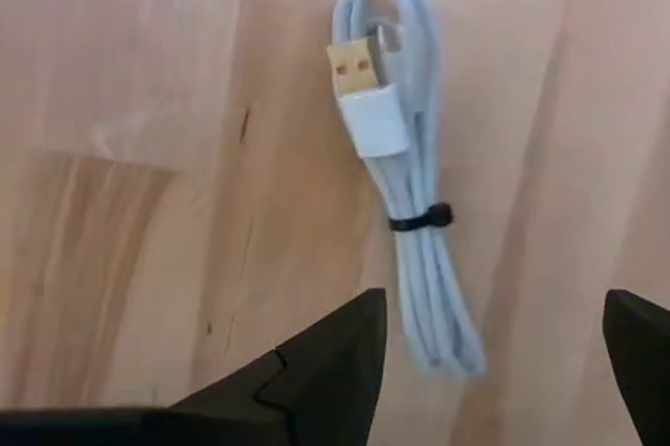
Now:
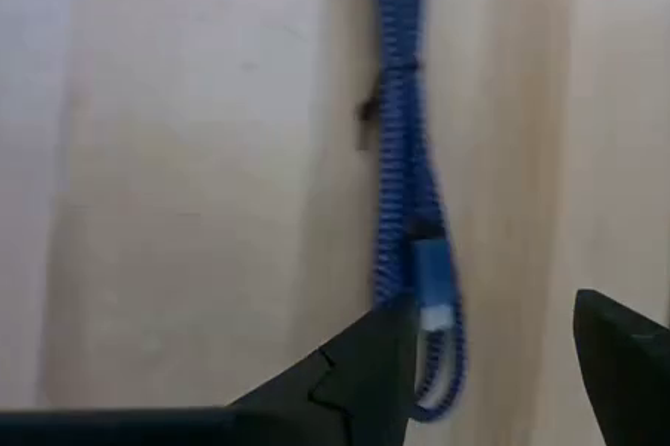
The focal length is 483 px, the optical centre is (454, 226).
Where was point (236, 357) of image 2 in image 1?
[620, 158]
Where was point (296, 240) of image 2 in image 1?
[669, 84]
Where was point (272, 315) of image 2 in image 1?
[644, 134]
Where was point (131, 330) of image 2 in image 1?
[574, 125]
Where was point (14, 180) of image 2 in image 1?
[544, 15]
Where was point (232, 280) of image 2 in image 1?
[630, 104]
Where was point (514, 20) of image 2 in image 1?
out of view
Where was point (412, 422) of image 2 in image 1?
out of view
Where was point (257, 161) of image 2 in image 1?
[662, 22]
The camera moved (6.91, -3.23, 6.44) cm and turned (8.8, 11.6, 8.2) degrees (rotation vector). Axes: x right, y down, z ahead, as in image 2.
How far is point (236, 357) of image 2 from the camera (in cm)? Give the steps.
Same point in image 1: (620, 158)
Lens distortion: small
Without the rotation = (620, 158) rotated by (-8.8, -11.6, -8.2) degrees = (510, 219)
Shift in x = 510 - 236 = 274 px
Pixels from centre = 510 - 454 = 56 px
Depth = (focal length · move right - pixels from centre · move ahead) / shift = (483 · 6.91 - 56 · 6.44) / 274 = (3337.53 - 360.64) / 274 = 2976.89 / 274 = 10.9 cm
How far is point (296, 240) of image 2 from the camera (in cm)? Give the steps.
Same point in image 1: (669, 84)
Lens distortion: small
Without the rotation = (669, 84) rotated by (-8.8, -11.6, -8.2) degrees = (540, 148)
Shift in x = 540 - 296 = 244 px
Pixels from centre = 540 - 454 = 86 px
Depth = (focal length · move right - pixels from centre · move ahead) / shift = (483 · 6.91 - 86 · 6.44) / 244 = (3337.53 - 553.84) / 244 = 2783.69 / 244 = 11.4 cm
